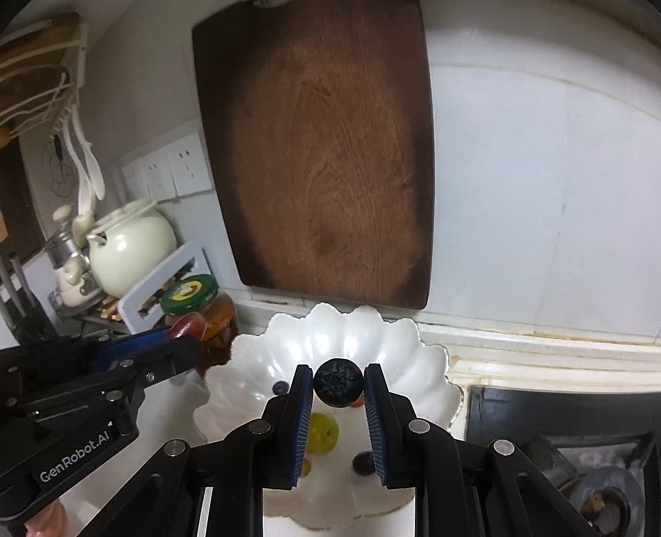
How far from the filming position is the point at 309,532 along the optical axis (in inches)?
7.27

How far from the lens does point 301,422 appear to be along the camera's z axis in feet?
0.267

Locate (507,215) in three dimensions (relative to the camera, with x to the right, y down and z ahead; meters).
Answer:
(0.184, -0.060, 0.255)

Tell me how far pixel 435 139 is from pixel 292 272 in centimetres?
23.4

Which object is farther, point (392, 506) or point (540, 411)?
point (540, 411)

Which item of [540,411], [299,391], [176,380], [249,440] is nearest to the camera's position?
[249,440]

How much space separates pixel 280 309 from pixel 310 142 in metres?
0.266

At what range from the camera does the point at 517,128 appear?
0.206 meters

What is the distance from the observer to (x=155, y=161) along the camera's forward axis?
0.391 m

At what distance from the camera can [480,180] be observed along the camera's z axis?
0.250 meters

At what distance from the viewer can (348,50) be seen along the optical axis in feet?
0.676

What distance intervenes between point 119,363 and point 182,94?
0.384 m

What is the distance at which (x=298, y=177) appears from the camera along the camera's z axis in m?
0.295

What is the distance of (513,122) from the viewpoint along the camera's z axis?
0.205m

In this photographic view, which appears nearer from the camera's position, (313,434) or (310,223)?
(313,434)

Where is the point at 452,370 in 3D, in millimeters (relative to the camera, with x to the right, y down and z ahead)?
(162, 133, 337)

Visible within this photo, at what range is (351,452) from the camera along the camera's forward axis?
25.8cm

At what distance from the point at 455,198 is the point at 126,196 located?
1.923ft

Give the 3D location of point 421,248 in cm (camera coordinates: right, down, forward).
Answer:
(9.1, -2.1, 27.9)

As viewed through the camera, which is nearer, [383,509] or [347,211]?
[383,509]

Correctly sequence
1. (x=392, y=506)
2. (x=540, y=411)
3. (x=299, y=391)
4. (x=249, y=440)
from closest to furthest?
(x=249, y=440)
(x=299, y=391)
(x=392, y=506)
(x=540, y=411)

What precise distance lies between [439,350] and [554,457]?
17.8 centimetres

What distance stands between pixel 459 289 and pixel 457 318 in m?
0.045
